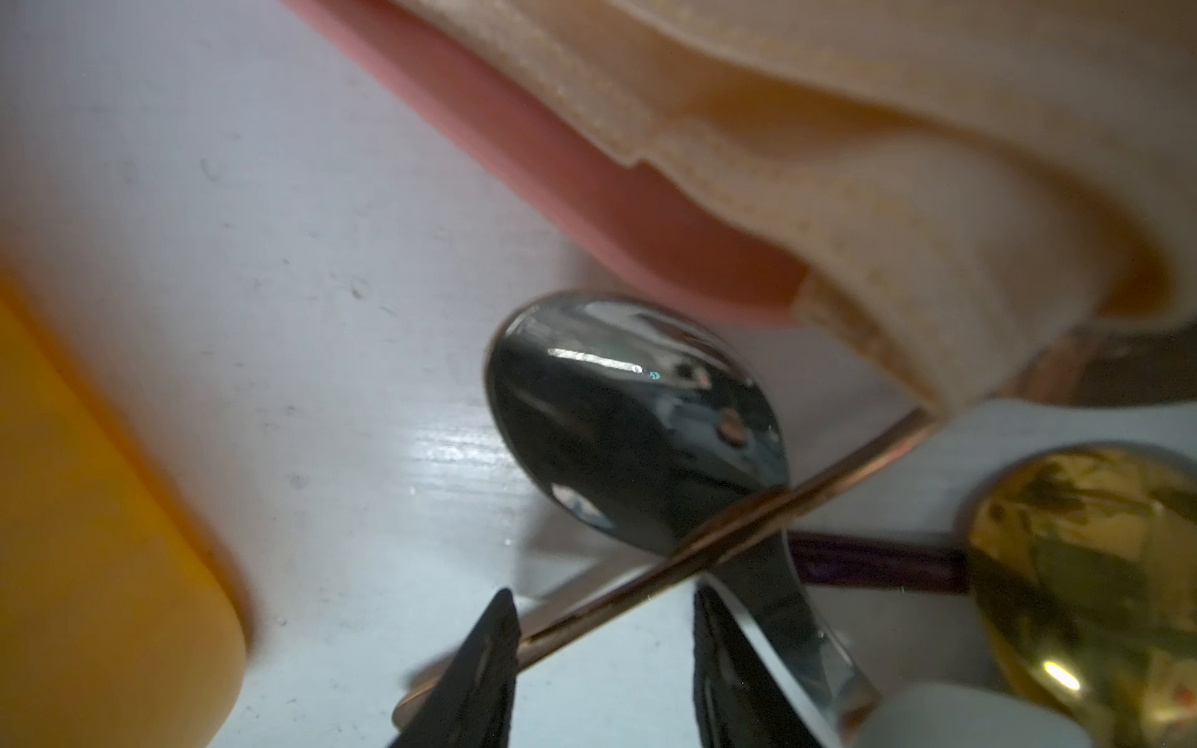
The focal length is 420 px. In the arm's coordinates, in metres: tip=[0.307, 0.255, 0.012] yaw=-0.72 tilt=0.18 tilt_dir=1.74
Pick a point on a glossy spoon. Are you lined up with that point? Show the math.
Glossy spoon: at (622, 415)
Where the gripper would land: (598, 607)
Offset right in the image ≈ 0.004 m
Offset up in the image ≈ 0.046 m
Image right, in the arm's axes = (cos(yaw), sin(yaw)) = (cos(-0.72), sin(-0.72)) = (0.752, -0.659)
Image up, in the arm's axes = (-sin(yaw), cos(yaw)) = (0.659, 0.752)
Move = offset right × image right + offset up × image up = 0.004 × (0.752, -0.659) + 0.046 × (0.659, 0.752) = (0.033, 0.032) m
Goal = tip + move = (0.307, 0.255) + (0.033, 0.032) = (0.340, 0.287) m
Distance to move = √(0.033² + 0.032²) = 0.046 m
Lined up (within 0.02 m)? 0.046 ≥ 0.02, so no
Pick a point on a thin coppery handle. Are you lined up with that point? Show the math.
Thin coppery handle: at (809, 493)
Where the gripper would land: (598, 607)
Offset right in the image ≈ 0.040 m
Offset up in the image ≈ 0.034 m
Image right, in the arm's axes = (cos(yaw), sin(yaw)) = (cos(-0.72), sin(-0.72)) = (0.752, -0.659)
Image up, in the arm's axes = (-sin(yaw), cos(yaw)) = (0.659, 0.752)
Move = offset right × image right + offset up × image up = 0.040 × (0.752, -0.659) + 0.034 × (0.659, 0.752) = (0.052, -0.001) m
Goal = tip + move = (0.307, 0.255) + (0.052, -0.001) = (0.359, 0.254) m
Distance to move = √(0.052² + (-0.001)²) = 0.052 m
Lined up (within 0.02 m)? 0.052 ≥ 0.02, so no
